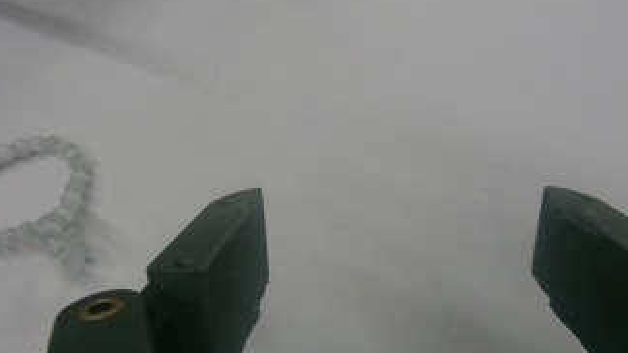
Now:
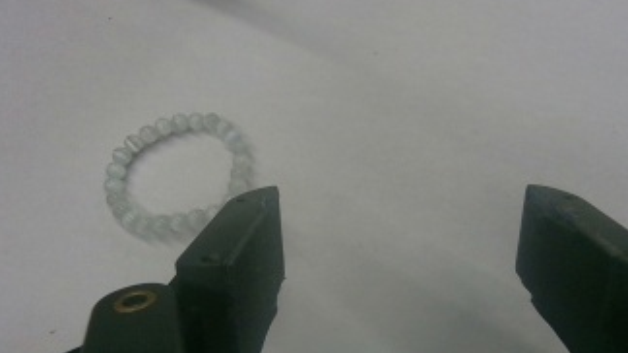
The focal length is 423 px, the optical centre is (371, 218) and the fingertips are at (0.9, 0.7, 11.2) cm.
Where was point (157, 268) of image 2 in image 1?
[0, 284]
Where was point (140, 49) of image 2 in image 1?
out of view
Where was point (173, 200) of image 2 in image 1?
[10, 218]
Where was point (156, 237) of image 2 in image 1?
out of view
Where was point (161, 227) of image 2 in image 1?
out of view
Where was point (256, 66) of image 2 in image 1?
[103, 91]
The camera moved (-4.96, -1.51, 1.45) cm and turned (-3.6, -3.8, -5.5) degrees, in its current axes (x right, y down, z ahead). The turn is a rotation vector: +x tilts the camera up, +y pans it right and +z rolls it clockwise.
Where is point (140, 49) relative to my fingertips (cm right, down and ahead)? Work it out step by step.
In image 1: out of view, so can't triangulate
Estimated depth ≈ 17.1 cm
Right of the camera = (x - centre x) · depth / focal length = (140 - 371) · 17.1 / 423 = -9.3 cm
Down from the camera = (y - centre y) · depth / focal length = (49 - 218) · 17.1 / 423 = -6.8 cm
Offset = (right, down, depth) - fingertips = (-9.3, -6.8, 17.1) - (0.9, 0.7, 11.2) = (-10.2, -7.5, 5.9) cm
Would the fingertips close on that exact spot? no
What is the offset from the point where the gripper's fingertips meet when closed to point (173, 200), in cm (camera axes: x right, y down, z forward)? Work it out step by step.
In image 1: (10, 218)
Lens distortion: small
Corrected for the turn = (10, 218) rotated by (3.6, 3.8, 5.5) degrees = (57, 160)
Parallax in x = 57 - 173 = -116 px
Pixels from centre = 57 - 371 = -314 px
Depth = (focal length · move right - pixels from centre · move ahead) / parallax = (423 · (-4.96) - (-314) · 1.45) / (-116) = (-2098.08 - (-455.3)) / (-116) = -1642.78 / (-116) = 14.2 cm
Right of the camera = (x - centre x) · depth / focal length = (173 - 371) · 14.2 / 423 = -6.6 cm
Down from the camera = (y - centre y) · depth / focal length = (200 - 218) · 14.2 / 423 = -0.6 cm
Offset = (right, down, depth) - fingertips = (-6.6, -0.6, 14.2) - (0.9, 0.7, 11.2) = (-7.5, -1.3, 3.0) cm
Would the fingertips close on that exact spot? no
